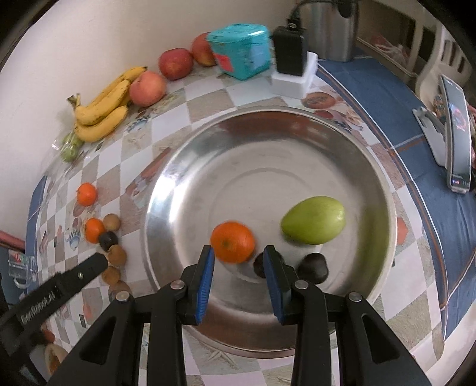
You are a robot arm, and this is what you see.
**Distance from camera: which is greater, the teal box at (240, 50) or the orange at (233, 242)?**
the teal box

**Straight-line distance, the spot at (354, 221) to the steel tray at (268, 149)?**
around 0.117 m

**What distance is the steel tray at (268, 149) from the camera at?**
around 0.189 m

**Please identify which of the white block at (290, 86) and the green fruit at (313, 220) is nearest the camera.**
the green fruit

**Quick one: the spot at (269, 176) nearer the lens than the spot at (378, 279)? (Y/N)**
N

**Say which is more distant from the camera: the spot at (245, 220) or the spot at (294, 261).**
the spot at (245, 220)

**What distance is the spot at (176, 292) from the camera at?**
around 0.069 m

